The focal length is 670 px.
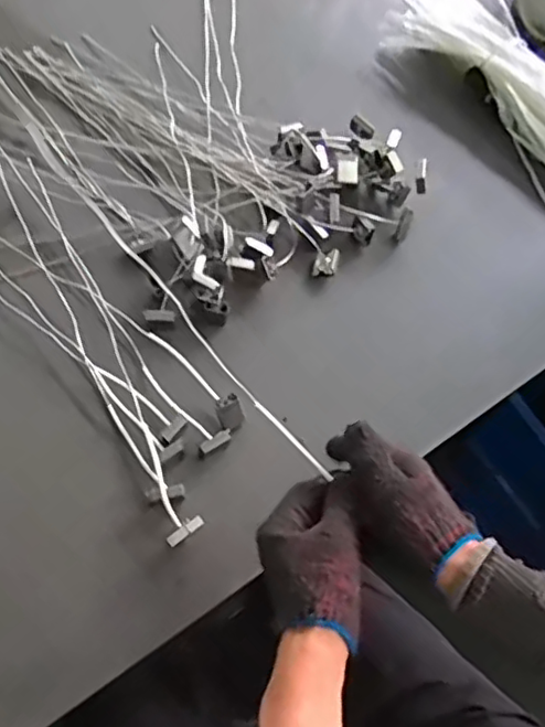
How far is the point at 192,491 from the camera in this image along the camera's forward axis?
653 mm

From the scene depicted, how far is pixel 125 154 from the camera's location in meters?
0.911

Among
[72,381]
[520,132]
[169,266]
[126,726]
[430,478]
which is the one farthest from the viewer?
[520,132]

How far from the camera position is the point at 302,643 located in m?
0.439

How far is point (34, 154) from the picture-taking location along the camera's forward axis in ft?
3.010

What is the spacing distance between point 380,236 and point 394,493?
434 mm

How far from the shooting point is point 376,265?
0.849 metres

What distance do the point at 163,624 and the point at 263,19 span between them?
907mm

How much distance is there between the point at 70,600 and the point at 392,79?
83.5 cm

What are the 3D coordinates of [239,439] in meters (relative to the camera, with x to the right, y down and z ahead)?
(-0.034, 0.079, 0.677)

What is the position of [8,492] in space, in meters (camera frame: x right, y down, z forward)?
(-0.271, 0.132, 0.656)

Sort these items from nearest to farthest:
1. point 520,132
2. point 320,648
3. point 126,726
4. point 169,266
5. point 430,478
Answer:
point 320,648 < point 430,478 < point 126,726 < point 169,266 < point 520,132

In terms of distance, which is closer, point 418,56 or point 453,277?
point 453,277

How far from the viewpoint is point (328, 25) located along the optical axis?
106.0 centimetres

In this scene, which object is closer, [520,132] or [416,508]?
[416,508]

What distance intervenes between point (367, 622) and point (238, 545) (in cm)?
14.2

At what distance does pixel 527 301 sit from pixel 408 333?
5.83 inches

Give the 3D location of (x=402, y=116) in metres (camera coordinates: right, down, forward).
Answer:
(0.176, -0.336, 0.971)

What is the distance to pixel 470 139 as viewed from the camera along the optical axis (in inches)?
37.13

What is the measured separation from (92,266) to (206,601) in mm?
413

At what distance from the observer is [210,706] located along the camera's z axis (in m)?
0.788

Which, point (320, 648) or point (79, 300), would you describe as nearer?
point (320, 648)

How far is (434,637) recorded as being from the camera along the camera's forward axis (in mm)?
640
